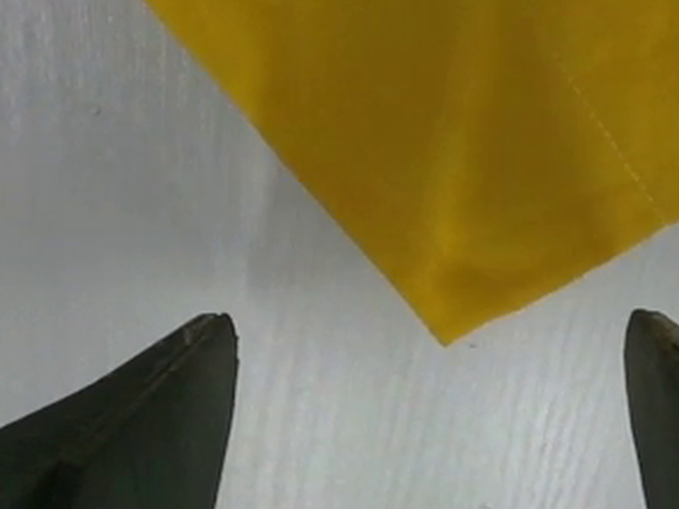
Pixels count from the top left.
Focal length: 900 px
Q: How distant is pixel (436, 31) from pixel (10, 305), in inches? A rough figure will do. Leave out the unit.
A: 3
Q: How distant is pixel (484, 150) from pixel (8, 134), in inches? A rough figure will do. Leave out the unit.
A: 3
Q: How distant is pixel (247, 219) from pixel (74, 217), in inches? A rough figure will do. Leave out the unit.
A: 1
Q: depth of pixel (436, 31)
Give it in inches. A rough figure will do. Leave out the unit.
A: 5
